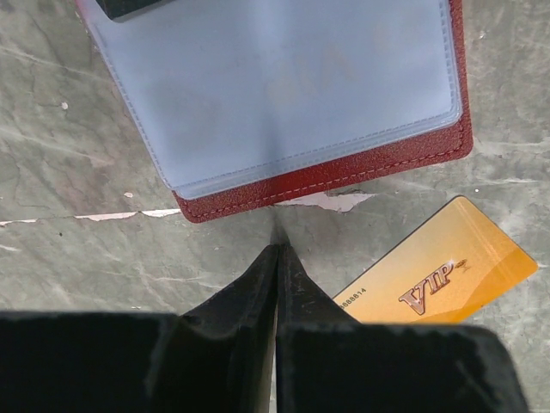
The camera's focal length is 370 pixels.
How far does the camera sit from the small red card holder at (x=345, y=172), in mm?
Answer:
128 mm
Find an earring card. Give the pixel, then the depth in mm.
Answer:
There isn't an earring card in this view.
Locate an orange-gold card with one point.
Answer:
(x=447, y=271)
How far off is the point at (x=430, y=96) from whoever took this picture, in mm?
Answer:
107 mm
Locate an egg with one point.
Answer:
I don't see any egg in this image.
